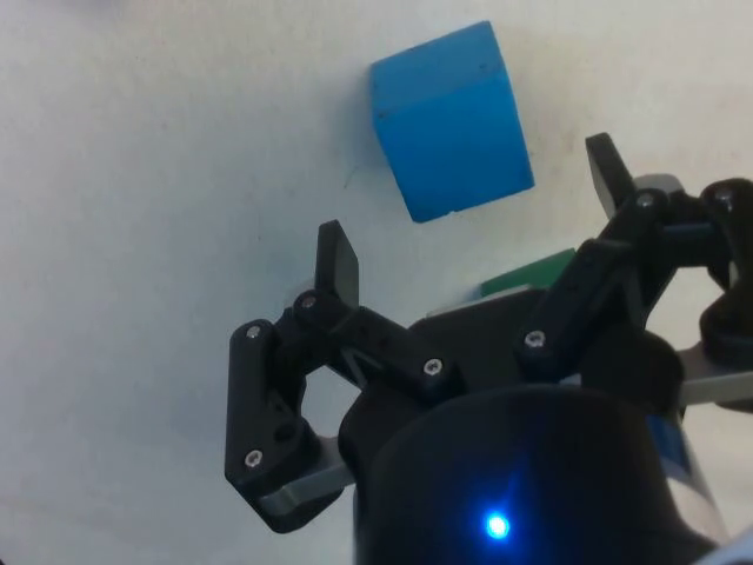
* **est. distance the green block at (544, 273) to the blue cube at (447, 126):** 122 mm
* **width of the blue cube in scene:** 49 mm
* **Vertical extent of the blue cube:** 53 mm
